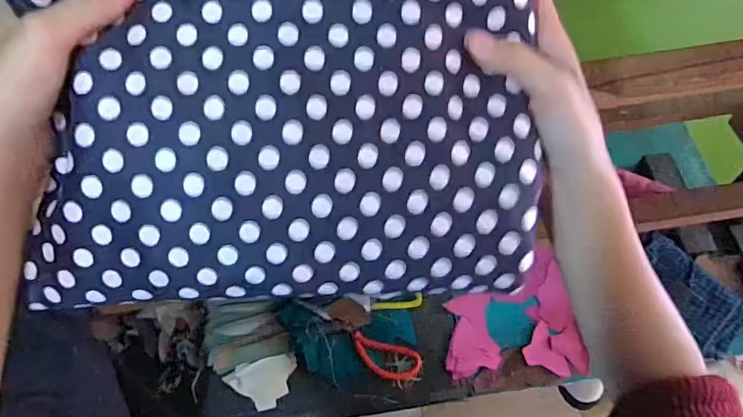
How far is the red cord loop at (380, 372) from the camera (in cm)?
78.3
